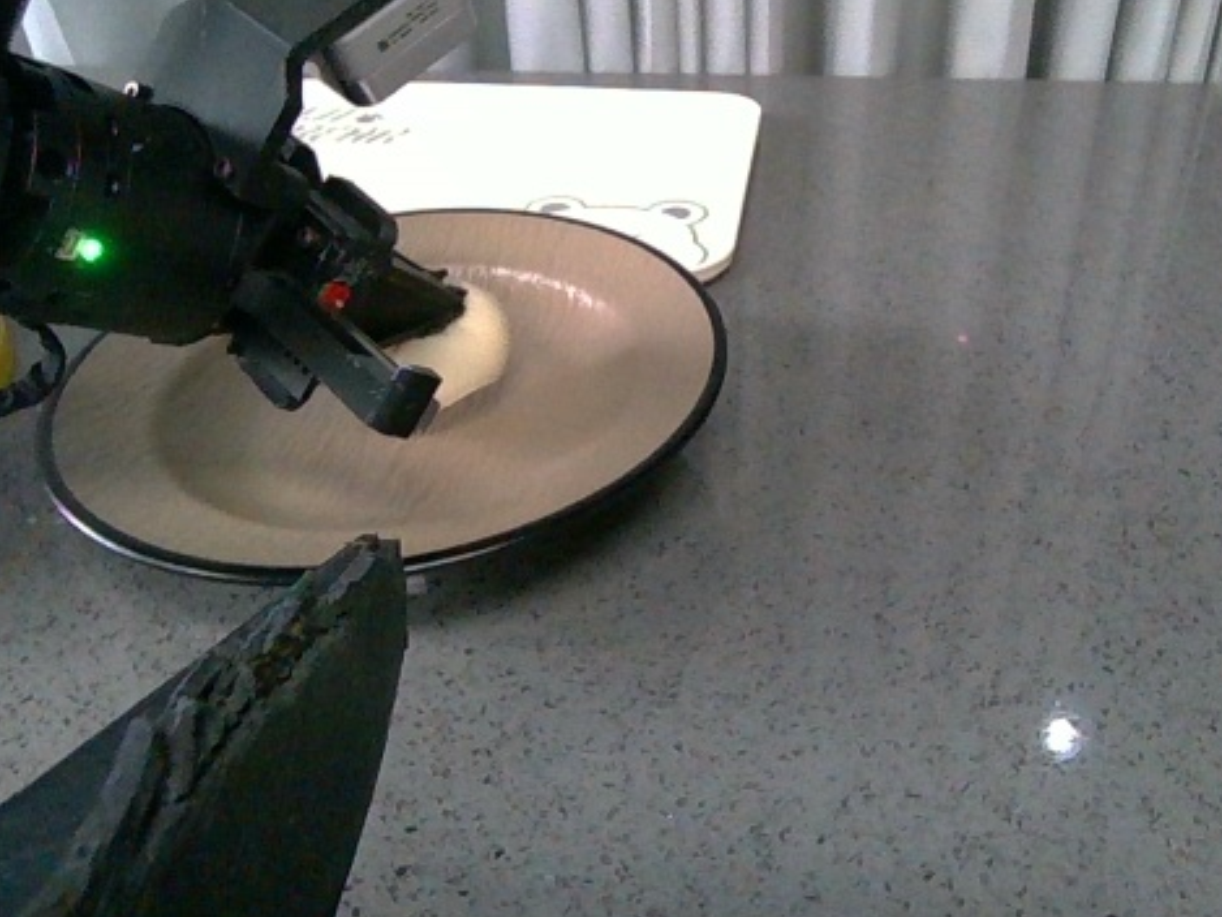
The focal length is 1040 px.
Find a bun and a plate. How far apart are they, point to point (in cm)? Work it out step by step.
Bun: pixel (480, 339), depth ≈ 34.9 cm
Plate: pixel (564, 405), depth ≈ 37.6 cm
Gap in the image plane ≈ 3.4 cm
Depth gap = 37.6 - 34.9 = 2.7 cm
Total distance = √(gap in the image plane² + depth gap²) = √(3.4² + 2.7²) = 4.3 cm
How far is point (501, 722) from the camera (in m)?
0.28
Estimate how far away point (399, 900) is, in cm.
23.5
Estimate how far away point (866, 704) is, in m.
0.28
